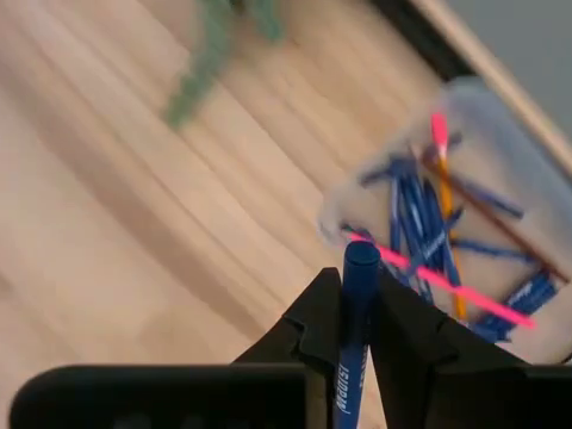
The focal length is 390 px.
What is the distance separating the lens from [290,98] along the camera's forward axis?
12.65 inches

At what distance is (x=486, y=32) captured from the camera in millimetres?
299

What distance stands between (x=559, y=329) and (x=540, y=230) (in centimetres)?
8.9

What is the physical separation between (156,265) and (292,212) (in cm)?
12.6

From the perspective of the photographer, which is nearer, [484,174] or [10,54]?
[484,174]

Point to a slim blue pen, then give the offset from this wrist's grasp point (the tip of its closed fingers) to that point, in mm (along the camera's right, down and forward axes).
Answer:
(354,322), offset (-3, 8, -13)

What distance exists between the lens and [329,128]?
0.319m

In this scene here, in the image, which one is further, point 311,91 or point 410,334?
point 311,91

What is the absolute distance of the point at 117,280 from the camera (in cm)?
34.8

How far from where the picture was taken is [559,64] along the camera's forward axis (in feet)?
0.966

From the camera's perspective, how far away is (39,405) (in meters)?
0.037

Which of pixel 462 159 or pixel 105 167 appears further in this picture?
pixel 105 167

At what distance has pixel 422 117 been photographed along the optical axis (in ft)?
1.018

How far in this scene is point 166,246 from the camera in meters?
0.341

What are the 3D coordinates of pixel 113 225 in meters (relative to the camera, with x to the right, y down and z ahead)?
(-0.147, 0.010, 0.345)

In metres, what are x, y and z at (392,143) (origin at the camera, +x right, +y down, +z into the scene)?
(0.089, -0.059, 0.315)

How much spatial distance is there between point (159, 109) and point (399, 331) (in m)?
0.310

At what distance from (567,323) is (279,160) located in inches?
11.16
